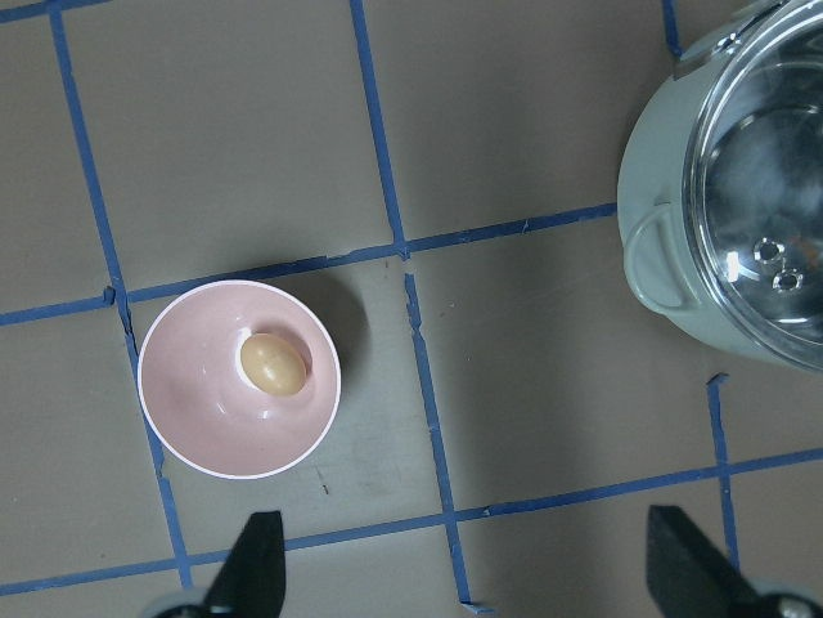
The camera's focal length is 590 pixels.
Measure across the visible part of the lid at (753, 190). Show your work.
True size ≈ 18.2 cm
Edges: (753, 32), (753, 337)
Size in the image = 337 - 32 = 305 px
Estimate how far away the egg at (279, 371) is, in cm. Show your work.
True size ≈ 5.7 cm
Edges: (247, 339), (298, 390)
Size in the image = √((298 - 247)² + (390 - 339)²) = 72 px
Distance from the camera = focal length · true size / size in the image = 590 · 5.7 / 72 = 46.7 cm
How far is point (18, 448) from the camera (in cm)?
51.2
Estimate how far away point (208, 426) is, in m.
0.478
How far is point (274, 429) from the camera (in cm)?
49.0
